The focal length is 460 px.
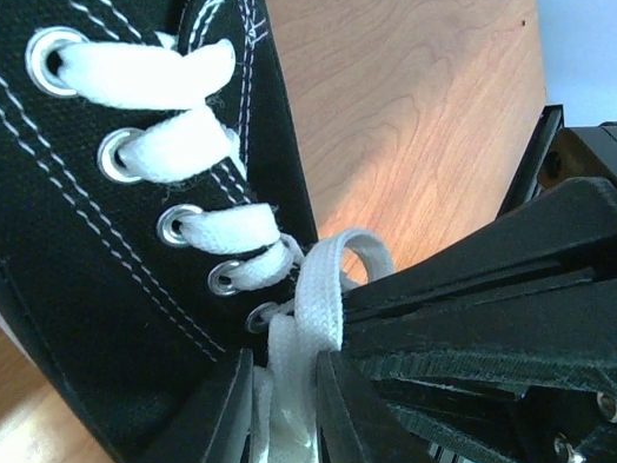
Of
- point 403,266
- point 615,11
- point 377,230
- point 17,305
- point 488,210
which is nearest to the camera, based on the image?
point 17,305

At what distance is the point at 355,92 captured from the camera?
20.0 centimetres

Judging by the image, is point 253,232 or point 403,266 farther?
point 403,266

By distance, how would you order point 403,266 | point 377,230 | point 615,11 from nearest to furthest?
point 377,230 → point 403,266 → point 615,11

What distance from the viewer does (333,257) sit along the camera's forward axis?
0.328 ft

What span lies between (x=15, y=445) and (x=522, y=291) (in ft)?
0.357

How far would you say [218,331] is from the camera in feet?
0.316

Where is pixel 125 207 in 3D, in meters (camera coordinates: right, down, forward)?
(-0.030, -0.004, 0.075)

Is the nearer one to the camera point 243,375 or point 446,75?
point 243,375

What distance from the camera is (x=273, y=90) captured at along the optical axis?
0.377 ft

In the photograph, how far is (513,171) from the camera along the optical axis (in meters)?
0.424

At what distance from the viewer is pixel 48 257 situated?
69mm

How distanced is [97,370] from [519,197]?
430mm

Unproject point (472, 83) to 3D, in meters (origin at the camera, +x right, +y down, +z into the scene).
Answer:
(0.116, -0.105, 0.326)

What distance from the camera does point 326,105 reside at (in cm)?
18.3

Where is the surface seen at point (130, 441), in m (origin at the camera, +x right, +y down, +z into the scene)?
(-0.033, 0.039, 0.084)

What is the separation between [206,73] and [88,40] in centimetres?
2.4

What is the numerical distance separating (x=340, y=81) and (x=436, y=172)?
0.358 feet

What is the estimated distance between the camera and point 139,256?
0.080 m

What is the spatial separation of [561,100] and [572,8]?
0.114 meters

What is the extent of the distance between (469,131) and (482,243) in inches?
9.57

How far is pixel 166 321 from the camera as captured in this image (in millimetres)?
86

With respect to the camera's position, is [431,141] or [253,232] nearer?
[253,232]
